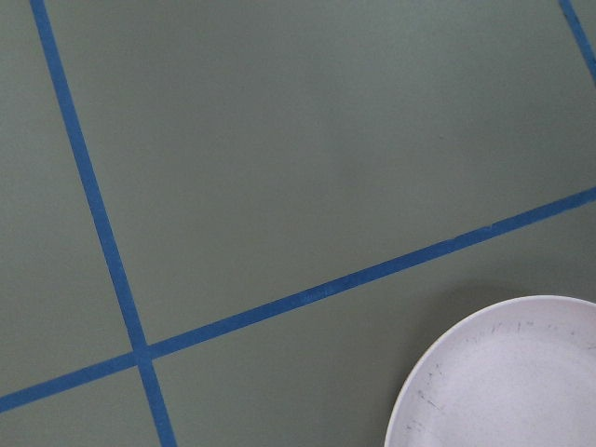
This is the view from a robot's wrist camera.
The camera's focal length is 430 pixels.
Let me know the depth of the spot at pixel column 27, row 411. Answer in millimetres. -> 287 millimetres.
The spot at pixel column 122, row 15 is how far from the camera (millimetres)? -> 324 millimetres.
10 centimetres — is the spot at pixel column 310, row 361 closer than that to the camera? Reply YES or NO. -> NO.
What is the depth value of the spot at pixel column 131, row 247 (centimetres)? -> 30.4 centimetres.
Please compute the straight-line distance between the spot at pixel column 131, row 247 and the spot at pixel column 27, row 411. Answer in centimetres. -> 12.7 centimetres.
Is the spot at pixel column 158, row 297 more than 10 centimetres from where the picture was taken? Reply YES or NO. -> YES.
